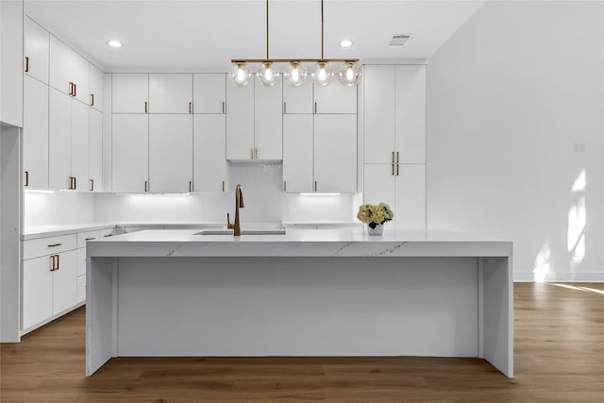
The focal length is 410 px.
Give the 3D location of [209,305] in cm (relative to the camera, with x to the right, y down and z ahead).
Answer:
(-66, 74, 294)

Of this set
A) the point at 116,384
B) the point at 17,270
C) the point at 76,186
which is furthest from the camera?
the point at 76,186

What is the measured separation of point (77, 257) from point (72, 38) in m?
2.28

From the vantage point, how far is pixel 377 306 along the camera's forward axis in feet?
9.64

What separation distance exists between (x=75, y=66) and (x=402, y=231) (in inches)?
155

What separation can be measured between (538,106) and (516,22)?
1.23 m

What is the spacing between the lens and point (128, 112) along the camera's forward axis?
17.4 ft

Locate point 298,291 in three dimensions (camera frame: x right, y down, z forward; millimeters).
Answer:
(-24, 639, 2936)

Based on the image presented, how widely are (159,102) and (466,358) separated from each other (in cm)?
450

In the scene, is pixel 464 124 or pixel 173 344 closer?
pixel 173 344

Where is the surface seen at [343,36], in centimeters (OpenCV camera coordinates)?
(44, -173, 432)

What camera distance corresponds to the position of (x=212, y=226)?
5160mm

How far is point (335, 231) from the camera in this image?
3336 millimetres

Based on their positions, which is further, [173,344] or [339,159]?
[339,159]

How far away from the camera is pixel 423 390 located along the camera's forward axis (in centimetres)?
246

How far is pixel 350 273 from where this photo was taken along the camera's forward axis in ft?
9.62

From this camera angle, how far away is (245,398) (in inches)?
92.2

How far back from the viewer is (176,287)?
293 cm

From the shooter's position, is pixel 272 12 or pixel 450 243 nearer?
pixel 450 243

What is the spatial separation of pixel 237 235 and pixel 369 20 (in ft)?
8.04

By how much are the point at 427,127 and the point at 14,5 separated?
492cm

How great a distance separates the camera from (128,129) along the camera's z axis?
530 centimetres

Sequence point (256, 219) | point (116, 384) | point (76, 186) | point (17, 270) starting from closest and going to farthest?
point (116, 384) → point (17, 270) → point (76, 186) → point (256, 219)
